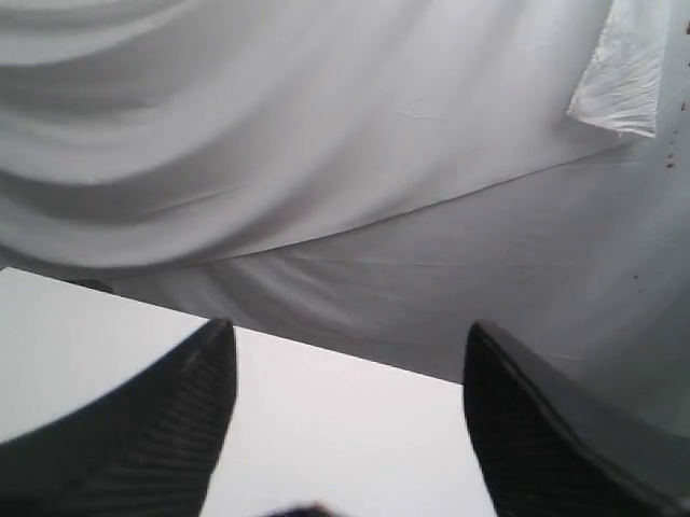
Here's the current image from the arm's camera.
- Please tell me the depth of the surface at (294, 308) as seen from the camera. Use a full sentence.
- From the lens, the surface at (294, 308) is about 154.8 cm away.
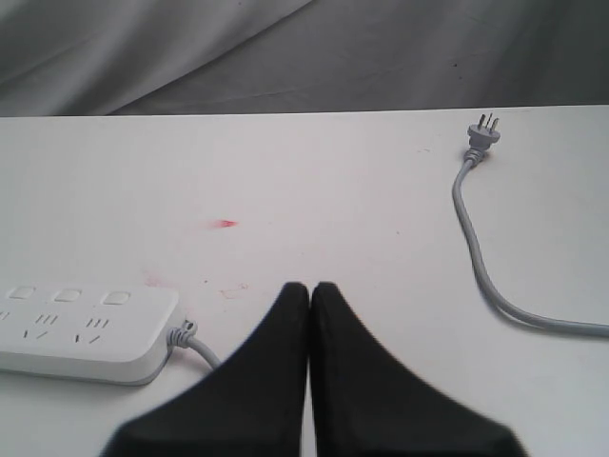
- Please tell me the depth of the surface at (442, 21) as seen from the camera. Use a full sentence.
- From the lens, the surface at (442, 21) is about 111.3 cm away.
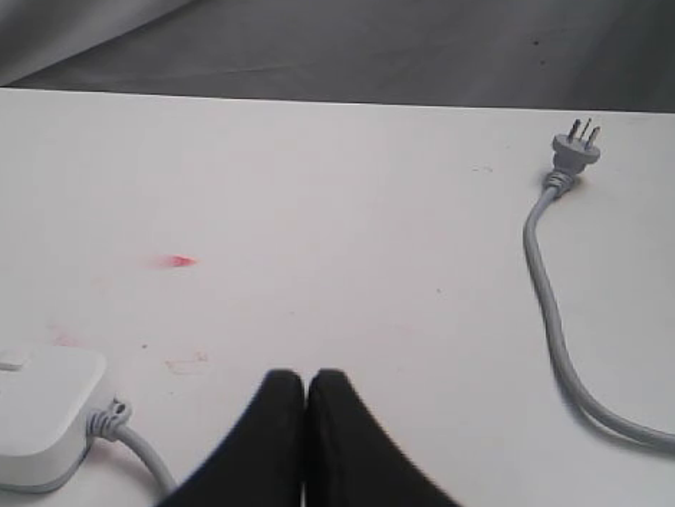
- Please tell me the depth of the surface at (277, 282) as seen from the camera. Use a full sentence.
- From the lens, the surface at (277, 282) is about 44.5 cm away.
